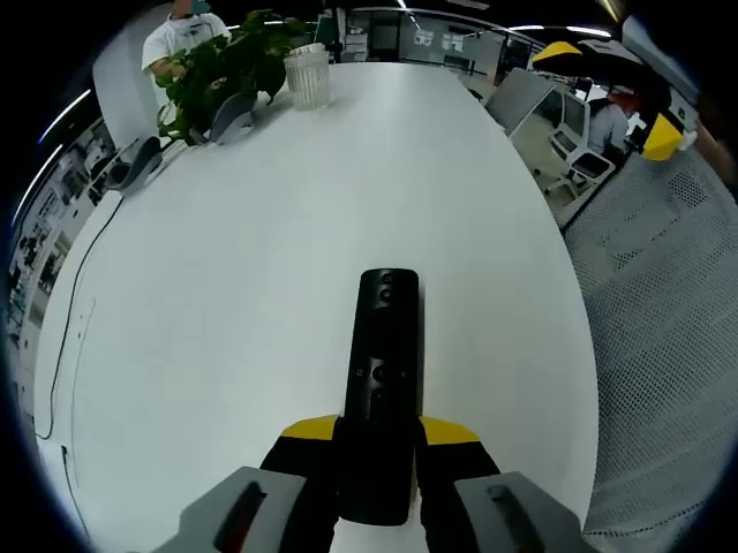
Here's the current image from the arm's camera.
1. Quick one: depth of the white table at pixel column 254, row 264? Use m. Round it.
0.18
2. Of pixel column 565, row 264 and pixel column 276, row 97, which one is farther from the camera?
pixel column 276, row 97
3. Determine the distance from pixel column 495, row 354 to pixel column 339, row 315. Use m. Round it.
0.11
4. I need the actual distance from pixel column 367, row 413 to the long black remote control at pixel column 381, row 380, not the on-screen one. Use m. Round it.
0.02
